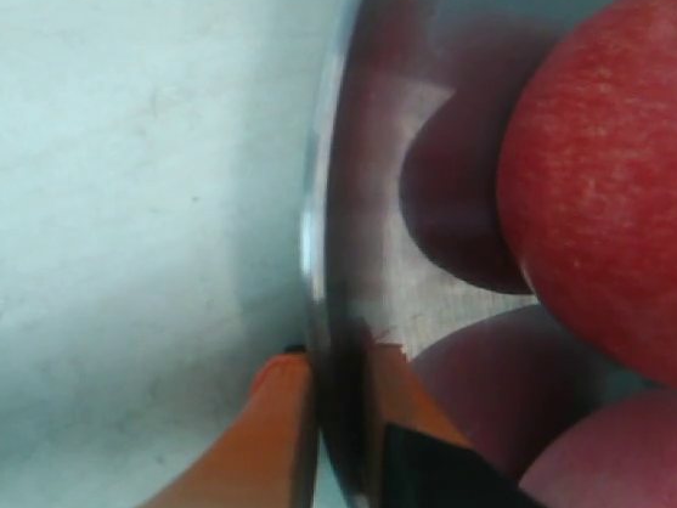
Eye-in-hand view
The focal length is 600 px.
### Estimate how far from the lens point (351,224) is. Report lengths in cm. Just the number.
12.2

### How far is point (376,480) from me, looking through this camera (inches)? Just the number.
4.0

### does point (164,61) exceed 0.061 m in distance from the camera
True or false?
True

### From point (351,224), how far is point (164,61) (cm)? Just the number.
4.7

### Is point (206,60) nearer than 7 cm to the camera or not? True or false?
False

